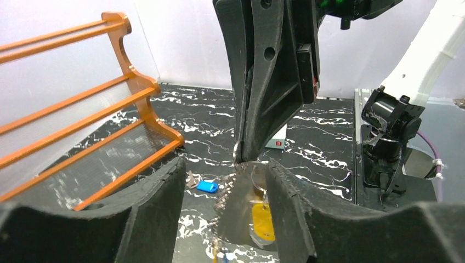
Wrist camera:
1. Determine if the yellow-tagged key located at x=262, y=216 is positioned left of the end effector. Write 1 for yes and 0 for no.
0
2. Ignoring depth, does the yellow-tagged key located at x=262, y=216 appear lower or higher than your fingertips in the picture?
lower
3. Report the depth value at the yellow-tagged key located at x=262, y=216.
17.1cm
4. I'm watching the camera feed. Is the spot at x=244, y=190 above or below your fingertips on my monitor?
below
